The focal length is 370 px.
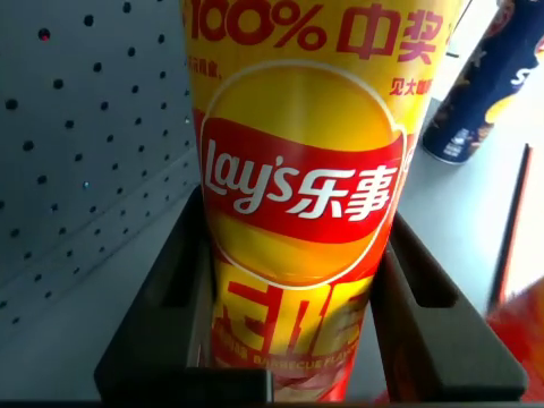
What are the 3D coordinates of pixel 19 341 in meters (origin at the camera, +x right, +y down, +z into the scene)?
(-0.167, 0.092, 0.239)

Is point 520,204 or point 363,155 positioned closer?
point 363,155

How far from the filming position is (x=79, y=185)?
232 millimetres

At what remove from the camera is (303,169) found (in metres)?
0.078

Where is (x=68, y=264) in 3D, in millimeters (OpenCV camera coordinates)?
(-142, 43, 254)

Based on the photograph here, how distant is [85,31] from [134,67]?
0.040m

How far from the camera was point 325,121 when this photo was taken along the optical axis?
0.073 metres

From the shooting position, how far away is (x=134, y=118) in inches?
9.69

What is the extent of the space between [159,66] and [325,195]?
0.205 metres

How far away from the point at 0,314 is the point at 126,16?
0.194 m

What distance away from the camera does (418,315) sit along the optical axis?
0.079 m

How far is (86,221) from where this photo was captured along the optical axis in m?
0.251

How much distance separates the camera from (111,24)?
0.200m

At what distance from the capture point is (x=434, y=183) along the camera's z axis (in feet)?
1.426

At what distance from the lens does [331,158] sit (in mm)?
76

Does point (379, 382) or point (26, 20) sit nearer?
point (26, 20)

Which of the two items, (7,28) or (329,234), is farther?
(7,28)

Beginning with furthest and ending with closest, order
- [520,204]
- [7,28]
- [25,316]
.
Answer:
[520,204] → [25,316] → [7,28]

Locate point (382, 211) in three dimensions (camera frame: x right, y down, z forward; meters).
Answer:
(0.026, 0.002, 0.087)

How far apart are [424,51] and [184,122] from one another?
9.97 inches

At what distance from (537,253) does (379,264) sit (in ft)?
1.256

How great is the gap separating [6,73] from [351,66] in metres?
0.170

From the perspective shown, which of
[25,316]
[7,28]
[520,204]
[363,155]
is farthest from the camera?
[520,204]
